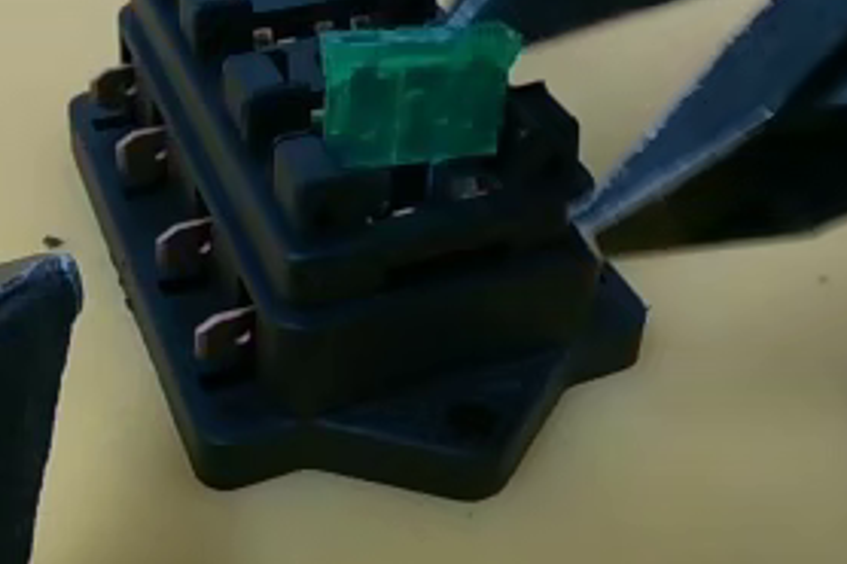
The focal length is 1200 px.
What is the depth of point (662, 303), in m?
0.146
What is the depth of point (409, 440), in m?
0.119
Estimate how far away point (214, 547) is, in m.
0.117
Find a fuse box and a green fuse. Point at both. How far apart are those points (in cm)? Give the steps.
Fuse box: pixel (345, 217), depth: about 11.3 cm
Green fuse: pixel (421, 89), depth: about 11.1 cm
Difference across the image: about 1.4 cm
Depth difference = 11.3 - 11.1 = 0.2 cm
Total distance = sqrt(difference across the image^2 + depth difference^2) = sqrt(1.4^2 + 0.2^2) = 1.4 cm
